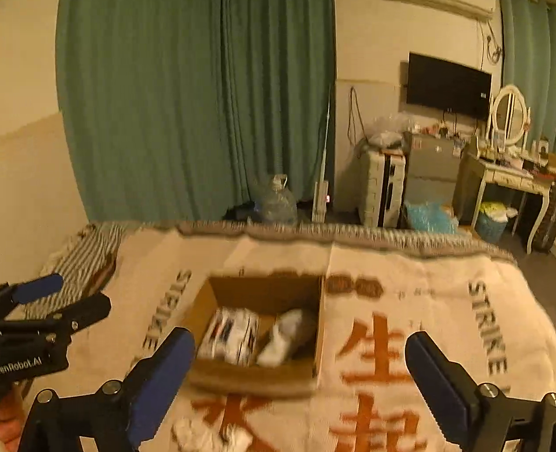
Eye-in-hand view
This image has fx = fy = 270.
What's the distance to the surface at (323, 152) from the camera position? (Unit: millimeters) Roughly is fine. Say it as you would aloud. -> Two thousand one hundred sixty millimetres
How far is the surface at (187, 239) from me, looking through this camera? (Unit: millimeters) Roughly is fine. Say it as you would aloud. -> Seven hundred seventy-seven millimetres
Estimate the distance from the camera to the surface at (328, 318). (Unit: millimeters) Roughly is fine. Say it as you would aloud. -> Five hundred five millimetres
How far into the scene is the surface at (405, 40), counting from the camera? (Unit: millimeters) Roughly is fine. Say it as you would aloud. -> One thousand five hundred seventy-five millimetres
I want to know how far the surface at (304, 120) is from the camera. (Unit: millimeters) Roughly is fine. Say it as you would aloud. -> Two thousand one hundred fifty-six millimetres
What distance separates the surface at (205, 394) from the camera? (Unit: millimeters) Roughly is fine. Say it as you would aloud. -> Three hundred eighty-six millimetres
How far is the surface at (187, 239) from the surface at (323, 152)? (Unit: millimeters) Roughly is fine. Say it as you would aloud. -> One thousand six hundred fifty-seven millimetres
